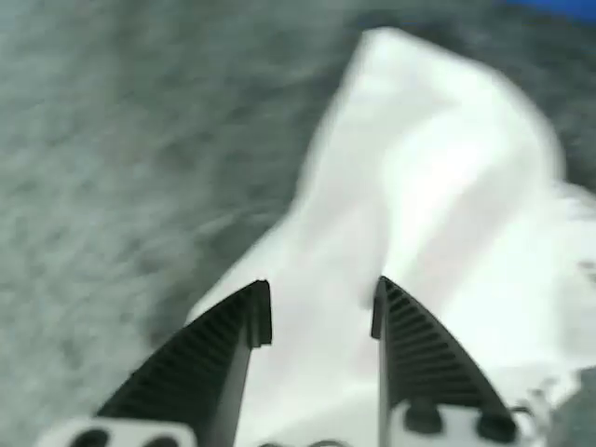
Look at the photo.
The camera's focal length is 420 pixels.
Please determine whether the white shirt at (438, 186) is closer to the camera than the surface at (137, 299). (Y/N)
Y
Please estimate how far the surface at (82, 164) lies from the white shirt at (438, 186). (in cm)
13.2 cm
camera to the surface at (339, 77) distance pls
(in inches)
5.9 in
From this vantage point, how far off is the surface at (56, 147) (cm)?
16.1 cm
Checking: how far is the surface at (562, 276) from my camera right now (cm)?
13.8 cm
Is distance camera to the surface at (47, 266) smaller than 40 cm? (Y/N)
Y
